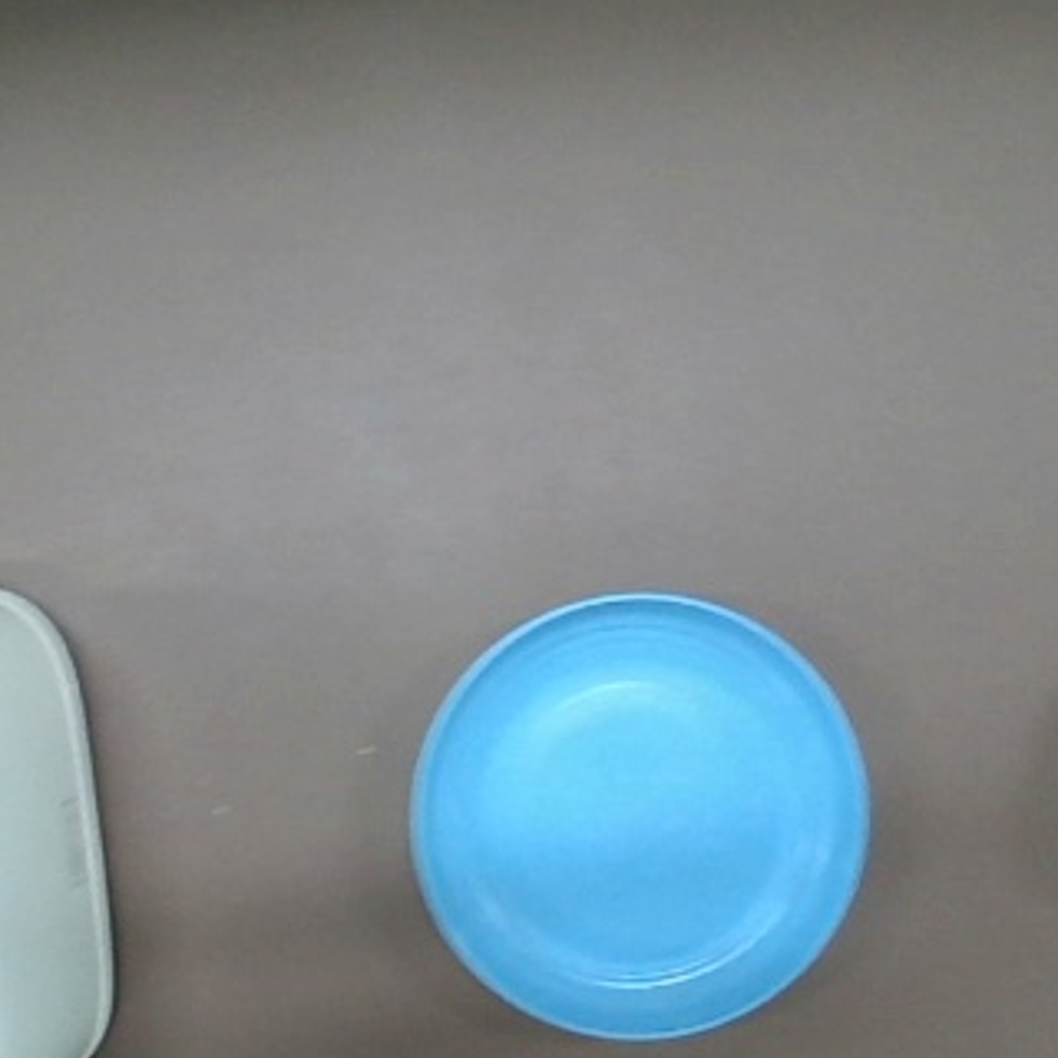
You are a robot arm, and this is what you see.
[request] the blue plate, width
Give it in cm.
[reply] 20.2 cm
